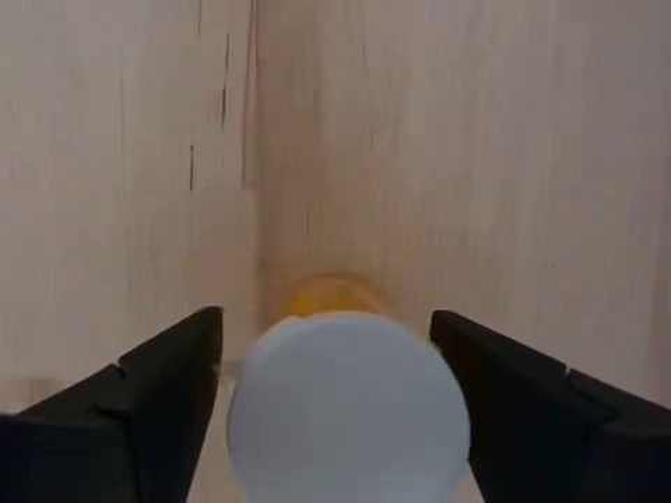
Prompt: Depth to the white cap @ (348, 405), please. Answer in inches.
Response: 3.1 in

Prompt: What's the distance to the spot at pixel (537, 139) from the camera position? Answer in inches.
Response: 5.6 in

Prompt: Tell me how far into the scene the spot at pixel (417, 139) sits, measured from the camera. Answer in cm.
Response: 14.0 cm

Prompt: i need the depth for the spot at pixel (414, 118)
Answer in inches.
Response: 5.5 in

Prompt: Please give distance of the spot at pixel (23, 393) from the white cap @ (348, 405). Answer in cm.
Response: 12.9 cm

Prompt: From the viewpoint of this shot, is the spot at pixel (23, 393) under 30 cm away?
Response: yep

